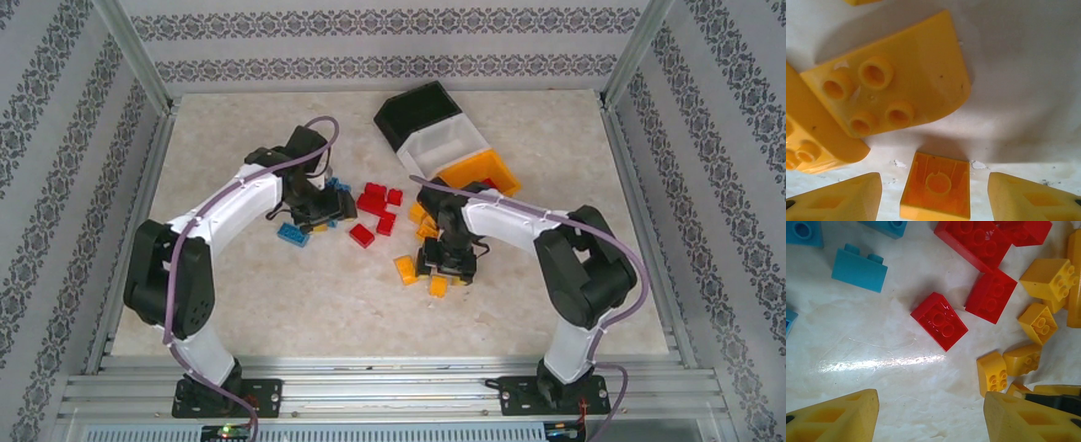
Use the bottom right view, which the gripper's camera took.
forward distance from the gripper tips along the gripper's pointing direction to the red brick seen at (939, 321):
9 centimeters.
